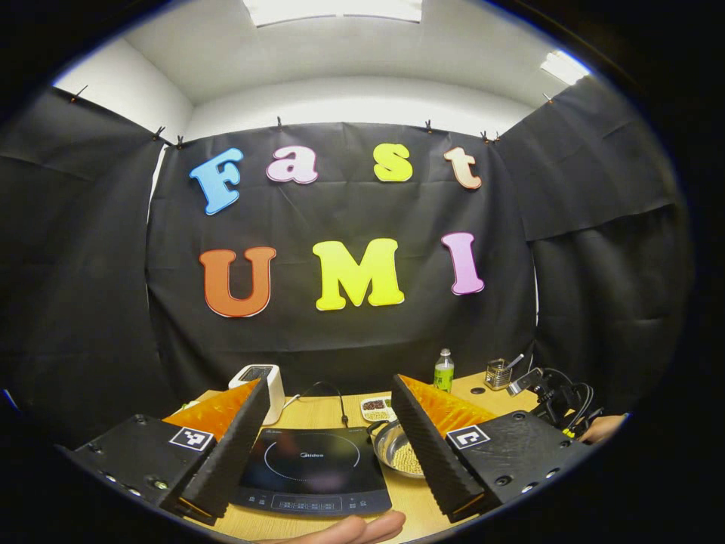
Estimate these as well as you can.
**Can you tell how far point (323, 332) is from the camera in centimeters? Reply in plain English.**
About 85.3 cm.

**Determine whether point (386, 327) or point (473, 397) is closer to the camera. Reply in plain English.**
point (473, 397)

**Tell me the distance from the viewpoint to point (501, 354). (in centimeters) Reply in plain English.**
90.7 cm.

**How far is point (474, 335) from where the picture was taken in centimeters? Reply in plain English.**
Point (474, 335) sits about 92.0 cm away.

